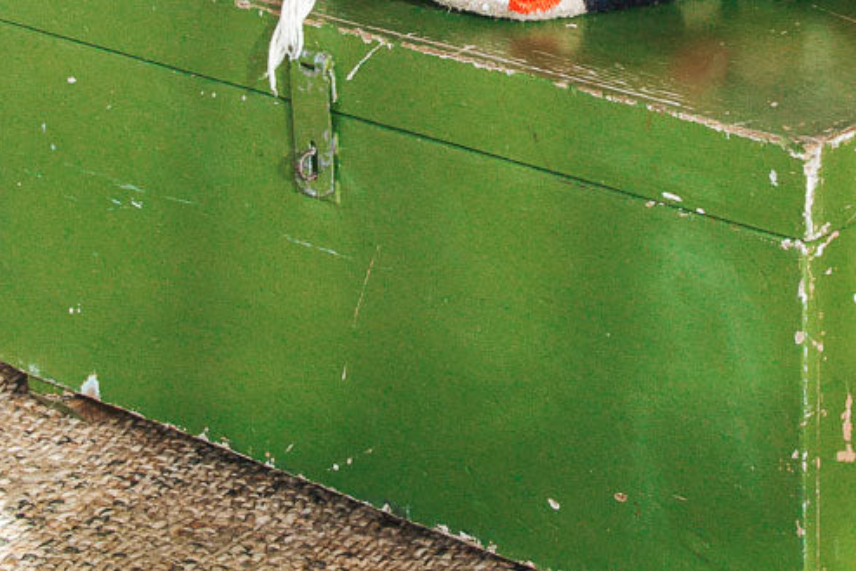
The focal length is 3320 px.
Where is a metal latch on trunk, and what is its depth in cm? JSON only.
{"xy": [313, 125], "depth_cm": 199.2}
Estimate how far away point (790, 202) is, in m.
1.78
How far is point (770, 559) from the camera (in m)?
1.83
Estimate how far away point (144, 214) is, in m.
2.10
